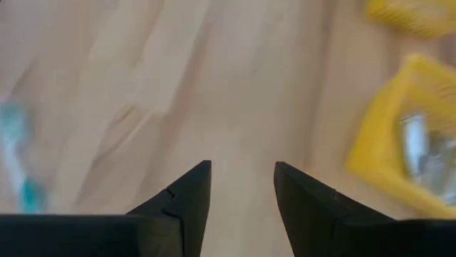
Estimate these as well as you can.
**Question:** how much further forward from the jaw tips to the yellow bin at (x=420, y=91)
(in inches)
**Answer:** Approx. 4.8 in.

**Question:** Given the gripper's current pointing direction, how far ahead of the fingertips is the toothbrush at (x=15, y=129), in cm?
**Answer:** Approx. 8.9 cm.

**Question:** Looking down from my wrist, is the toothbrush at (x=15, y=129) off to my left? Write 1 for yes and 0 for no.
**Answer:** 1

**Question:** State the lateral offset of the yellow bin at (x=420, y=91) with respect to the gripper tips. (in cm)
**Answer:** Right 17.6 cm.

